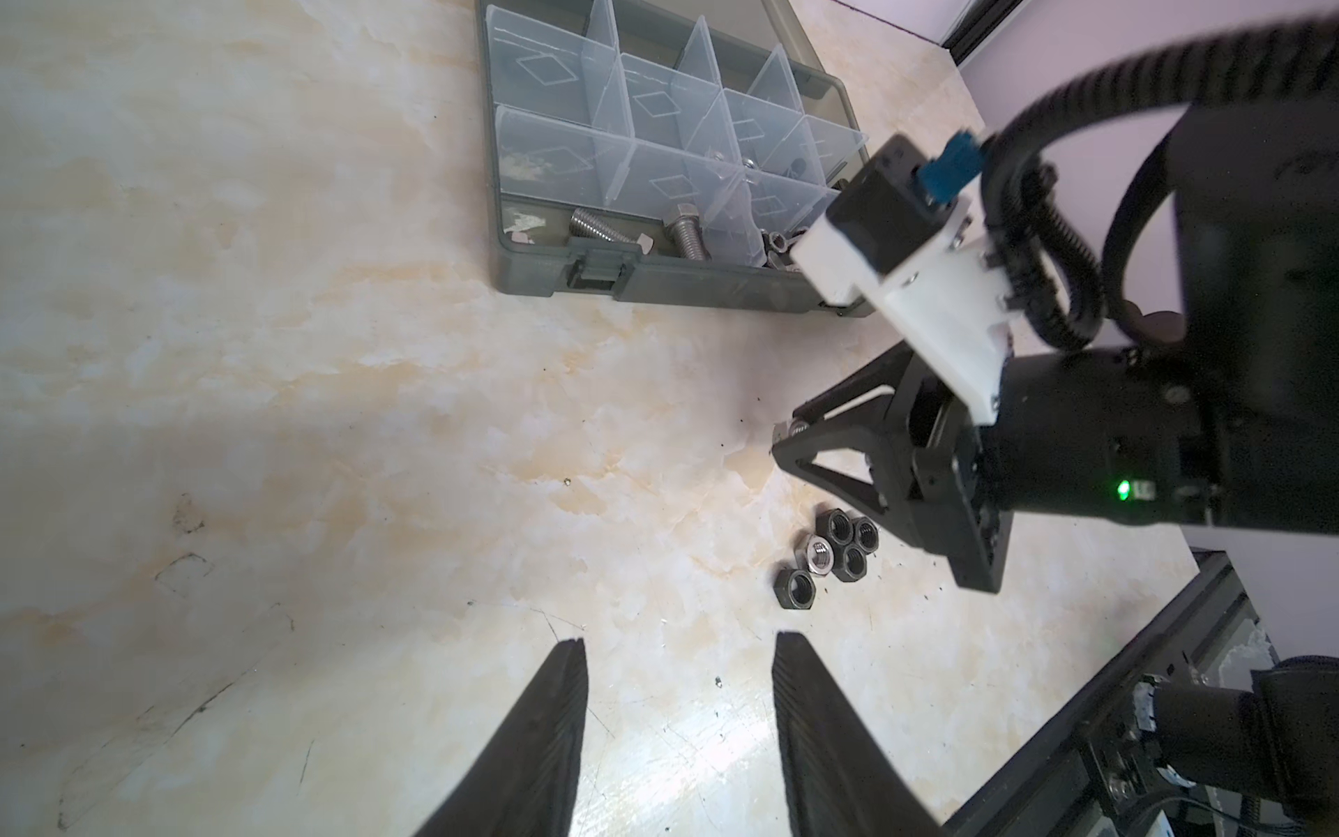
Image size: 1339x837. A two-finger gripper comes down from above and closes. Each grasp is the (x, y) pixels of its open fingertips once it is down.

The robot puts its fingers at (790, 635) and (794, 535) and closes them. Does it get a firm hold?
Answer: No

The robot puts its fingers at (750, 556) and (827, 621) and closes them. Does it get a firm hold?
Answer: Yes

